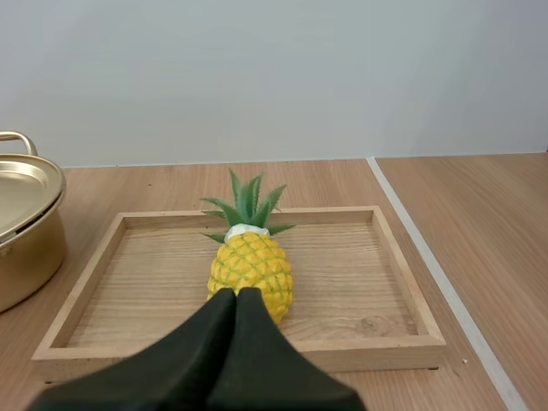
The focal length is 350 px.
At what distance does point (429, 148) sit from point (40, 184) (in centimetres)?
46.1

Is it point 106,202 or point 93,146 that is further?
point 93,146

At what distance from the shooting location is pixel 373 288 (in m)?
0.281

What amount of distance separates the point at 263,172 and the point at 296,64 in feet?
0.457

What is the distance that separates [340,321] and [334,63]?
304 mm

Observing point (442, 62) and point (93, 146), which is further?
point (93, 146)

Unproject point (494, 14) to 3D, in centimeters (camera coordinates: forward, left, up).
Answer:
(39.5, -25.1, 21.8)

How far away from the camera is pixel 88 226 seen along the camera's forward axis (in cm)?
37.4

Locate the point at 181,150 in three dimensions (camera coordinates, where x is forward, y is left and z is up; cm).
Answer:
(47.8, 12.4, 7.4)

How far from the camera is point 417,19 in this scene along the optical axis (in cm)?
39.6

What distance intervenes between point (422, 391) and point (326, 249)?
0.447 ft

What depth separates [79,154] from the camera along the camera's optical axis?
1.564ft

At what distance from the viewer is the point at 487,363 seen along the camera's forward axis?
234mm

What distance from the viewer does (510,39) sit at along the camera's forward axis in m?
0.412

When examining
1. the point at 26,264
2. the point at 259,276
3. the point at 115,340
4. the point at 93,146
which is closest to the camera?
the point at 259,276

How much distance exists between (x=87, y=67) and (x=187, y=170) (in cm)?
16.7

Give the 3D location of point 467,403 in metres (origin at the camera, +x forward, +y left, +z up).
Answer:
(0.212, -0.119, -0.122)

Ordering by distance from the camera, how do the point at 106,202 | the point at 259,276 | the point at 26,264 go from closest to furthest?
the point at 259,276
the point at 26,264
the point at 106,202

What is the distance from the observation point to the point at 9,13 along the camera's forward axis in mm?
381

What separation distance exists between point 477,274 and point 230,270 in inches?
8.60

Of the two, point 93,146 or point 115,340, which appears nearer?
point 115,340

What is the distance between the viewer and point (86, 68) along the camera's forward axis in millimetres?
416

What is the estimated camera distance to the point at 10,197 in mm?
292
